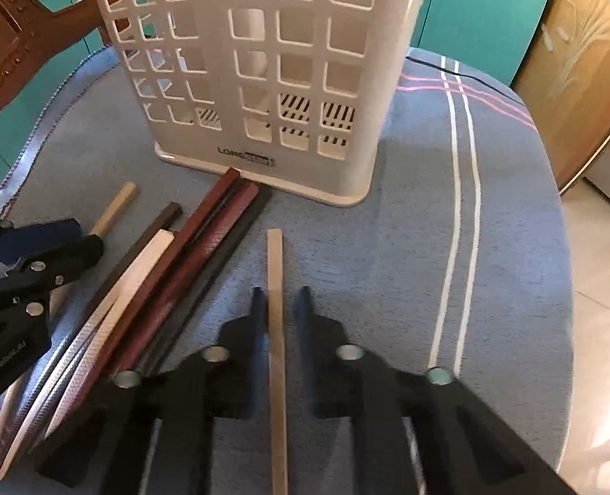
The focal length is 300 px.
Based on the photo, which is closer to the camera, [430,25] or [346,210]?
[346,210]

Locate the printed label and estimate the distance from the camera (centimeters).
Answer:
(246, 156), 14.4 centimeters

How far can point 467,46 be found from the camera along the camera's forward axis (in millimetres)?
802

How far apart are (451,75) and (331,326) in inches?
8.95

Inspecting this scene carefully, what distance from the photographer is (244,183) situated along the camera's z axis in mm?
148

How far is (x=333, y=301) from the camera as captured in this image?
0.130 meters

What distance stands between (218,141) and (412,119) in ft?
0.422

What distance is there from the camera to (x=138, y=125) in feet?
0.560

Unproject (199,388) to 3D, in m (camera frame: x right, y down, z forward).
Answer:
(-0.026, 0.037, 0.066)

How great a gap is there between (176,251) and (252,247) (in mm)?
37

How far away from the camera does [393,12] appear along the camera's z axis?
6.3 centimetres

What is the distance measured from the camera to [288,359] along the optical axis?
0.389 feet

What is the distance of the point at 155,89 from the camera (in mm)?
116

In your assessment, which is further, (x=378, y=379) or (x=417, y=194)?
(x=417, y=194)

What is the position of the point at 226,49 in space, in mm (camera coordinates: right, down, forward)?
(-28, -74, 89)

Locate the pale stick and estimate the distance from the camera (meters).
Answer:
[276, 343], 0.119 meters

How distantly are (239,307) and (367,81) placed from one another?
105 mm

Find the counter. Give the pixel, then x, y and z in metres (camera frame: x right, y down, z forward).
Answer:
(405, 247), at (0.051, 0.001, 0.142)

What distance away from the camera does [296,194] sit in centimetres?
15.5

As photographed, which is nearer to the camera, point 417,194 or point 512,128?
point 417,194
